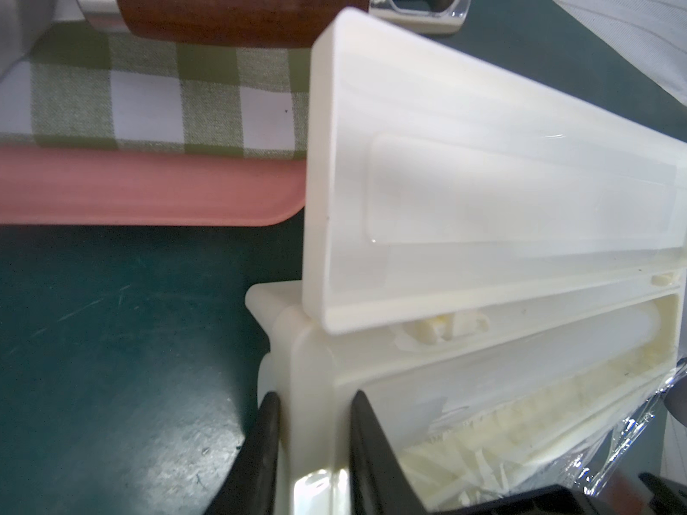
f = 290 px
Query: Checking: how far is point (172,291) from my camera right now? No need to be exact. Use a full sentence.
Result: Relative to the camera, point (172,291) sits at a depth of 123 millimeters.
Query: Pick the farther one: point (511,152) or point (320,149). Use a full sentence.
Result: Out of point (511,152) and point (320,149), the one further from the camera is point (511,152).
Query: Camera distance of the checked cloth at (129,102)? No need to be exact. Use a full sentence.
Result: The distance between the lens and the checked cloth at (129,102) is 99 millimeters.
